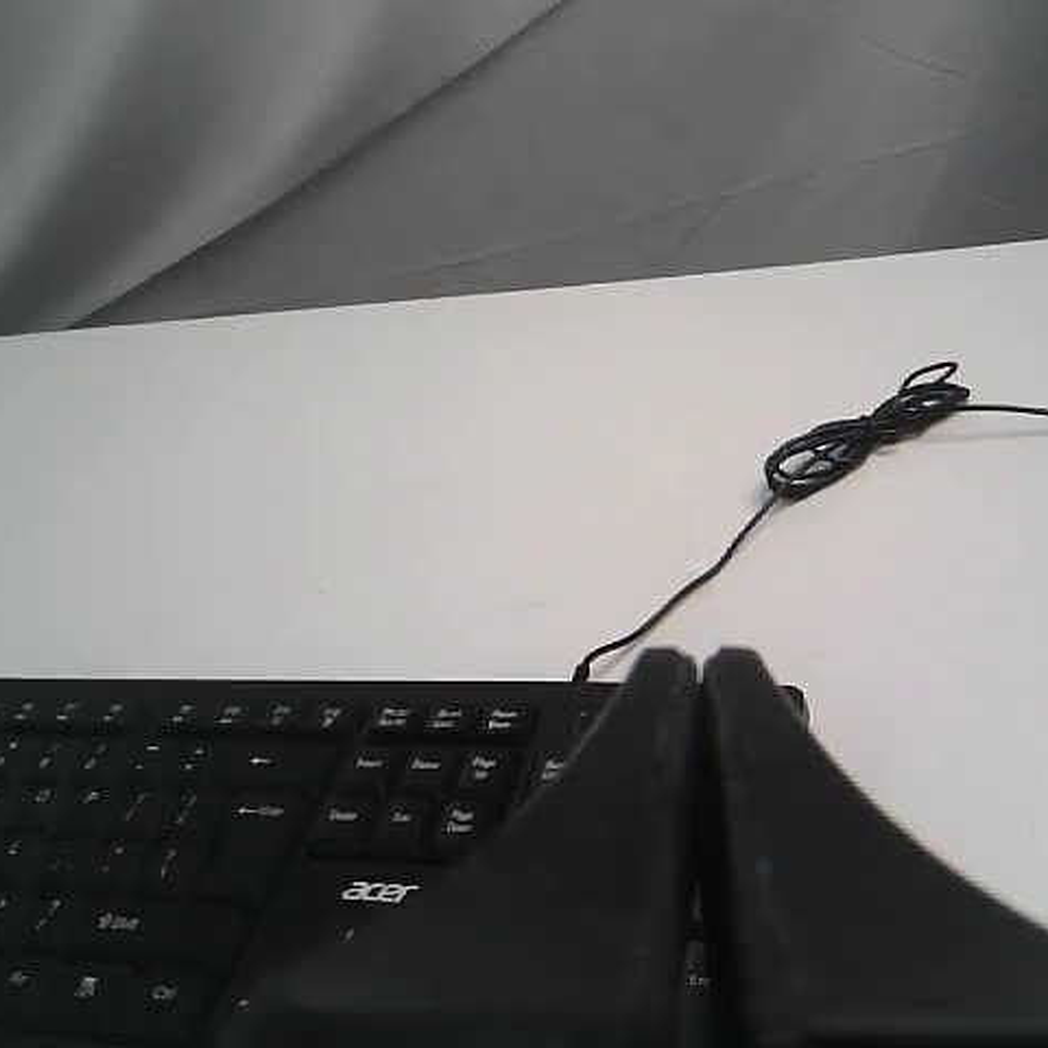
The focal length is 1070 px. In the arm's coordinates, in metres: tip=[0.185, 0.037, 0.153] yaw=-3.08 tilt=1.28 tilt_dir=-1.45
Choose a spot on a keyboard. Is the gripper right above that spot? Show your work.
Keyboard: at (249, 830)
Going straight down, the gripper lands: below the picture
Error right in the picture: about -0.162 m
Error up in the picture: about 0.124 m
Picture right, in the arm's axes = (cos(yaw), sin(yaw)) = (cos(-3.08), sin(-3.08)) = (-0.998, -0.062)
Picture up, in the arm's axes = (-sin(yaw), cos(yaw)) = (0.062, -0.998)
Move = error right * picture right + error up * picture up = -0.162 * (-0.998, -0.062) + 0.124 * (0.062, -0.998) = (0.169, -0.114) m
Goal = tip + move = (0.185, 0.037) + (0.169, -0.114) = (0.354, -0.077) m
Distance to move = sqrt(0.169^2 + (-0.114)^2) = 0.204 m
Lined up (within 0.02 m)? 0.204 >= 0.02, so no
